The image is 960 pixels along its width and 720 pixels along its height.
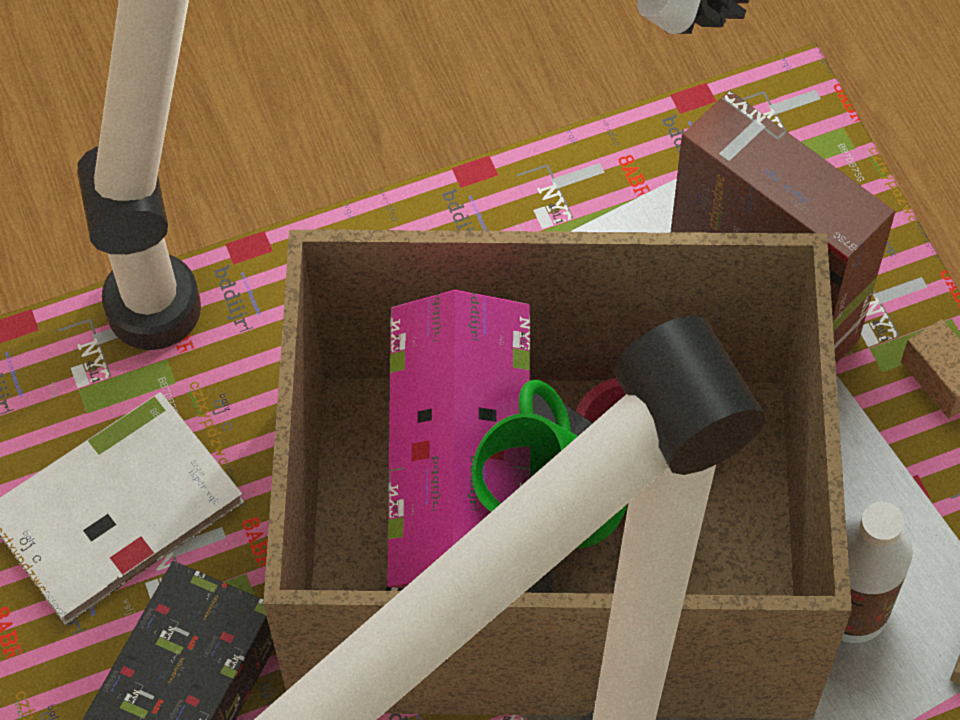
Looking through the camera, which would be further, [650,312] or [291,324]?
[650,312]

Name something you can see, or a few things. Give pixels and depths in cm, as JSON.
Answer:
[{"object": "book", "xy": [114, 507], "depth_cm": 177.8}]

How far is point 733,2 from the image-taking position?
5.529 ft

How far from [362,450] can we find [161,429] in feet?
0.539

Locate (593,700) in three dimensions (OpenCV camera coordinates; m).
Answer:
(0.085, 0.256, 1.676)

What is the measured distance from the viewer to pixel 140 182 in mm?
1675

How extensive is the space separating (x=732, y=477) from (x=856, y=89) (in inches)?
42.26

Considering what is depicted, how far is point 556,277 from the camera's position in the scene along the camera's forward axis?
1.695m

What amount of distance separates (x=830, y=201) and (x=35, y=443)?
672mm

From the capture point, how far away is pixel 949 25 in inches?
109.89

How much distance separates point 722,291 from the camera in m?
1.709

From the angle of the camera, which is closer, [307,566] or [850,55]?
[307,566]

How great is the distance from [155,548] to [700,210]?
0.510 metres

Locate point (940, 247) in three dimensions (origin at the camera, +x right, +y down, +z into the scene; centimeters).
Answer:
(54.6, -13.3, 263.7)

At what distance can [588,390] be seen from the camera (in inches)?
72.34

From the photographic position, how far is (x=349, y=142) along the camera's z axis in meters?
2.719

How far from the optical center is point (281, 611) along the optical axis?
5.018 ft

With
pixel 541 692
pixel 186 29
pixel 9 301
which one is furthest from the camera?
pixel 186 29
